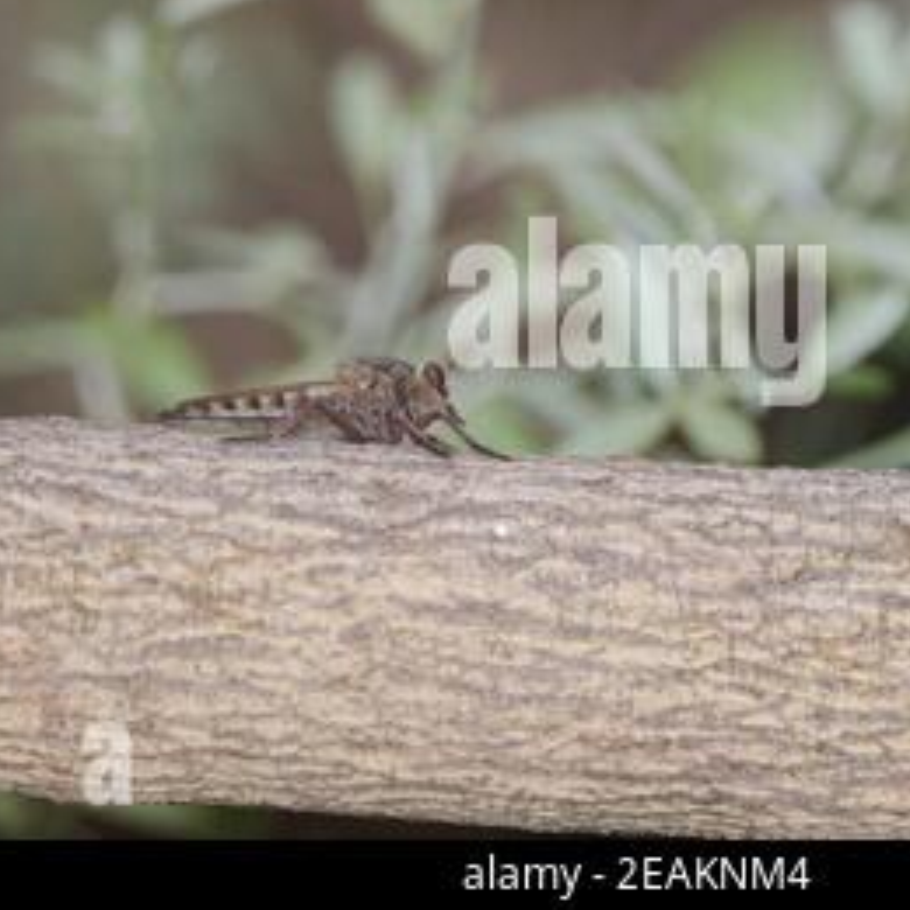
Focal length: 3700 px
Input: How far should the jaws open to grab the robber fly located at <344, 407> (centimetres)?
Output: 0.6
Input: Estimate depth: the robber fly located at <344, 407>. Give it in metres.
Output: 0.302
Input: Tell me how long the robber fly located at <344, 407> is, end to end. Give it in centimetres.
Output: 2.9
